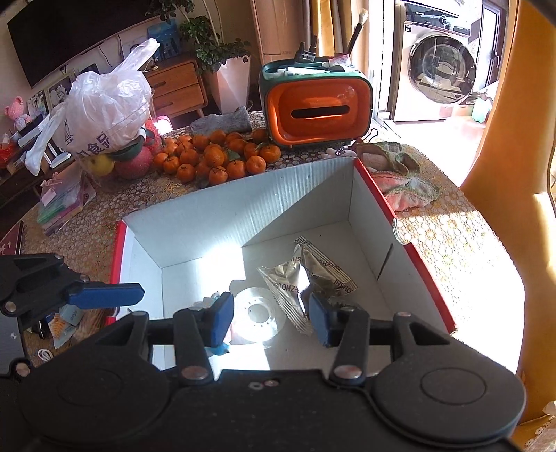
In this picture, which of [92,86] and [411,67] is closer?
[92,86]

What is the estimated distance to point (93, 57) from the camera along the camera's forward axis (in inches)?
44.98

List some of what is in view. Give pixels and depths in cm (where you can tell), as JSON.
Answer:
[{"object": "toy", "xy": [220, 349]}, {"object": "crumpled cloth", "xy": [399, 173], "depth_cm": 33.7}, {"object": "tape roll", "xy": [257, 316], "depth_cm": 26.9}]

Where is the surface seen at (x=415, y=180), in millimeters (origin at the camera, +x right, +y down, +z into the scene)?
(231, -92, 368)

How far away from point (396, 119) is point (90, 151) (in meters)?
1.627

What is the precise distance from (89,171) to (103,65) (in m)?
1.566

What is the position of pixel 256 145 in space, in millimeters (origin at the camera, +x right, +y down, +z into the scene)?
(-30, -164, 444)

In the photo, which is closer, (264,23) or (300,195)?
(300,195)

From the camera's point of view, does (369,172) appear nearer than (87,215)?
Yes

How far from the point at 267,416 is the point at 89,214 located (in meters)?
0.571

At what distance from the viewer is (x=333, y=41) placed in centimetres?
103.6

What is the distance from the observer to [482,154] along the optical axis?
1.357 ft

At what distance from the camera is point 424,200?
347 mm

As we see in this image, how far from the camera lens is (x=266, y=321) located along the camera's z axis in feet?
0.879

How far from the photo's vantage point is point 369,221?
0.896ft

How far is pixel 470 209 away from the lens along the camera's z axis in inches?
13.27

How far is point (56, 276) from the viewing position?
11.8cm

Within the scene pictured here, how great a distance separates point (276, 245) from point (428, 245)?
0.700 feet
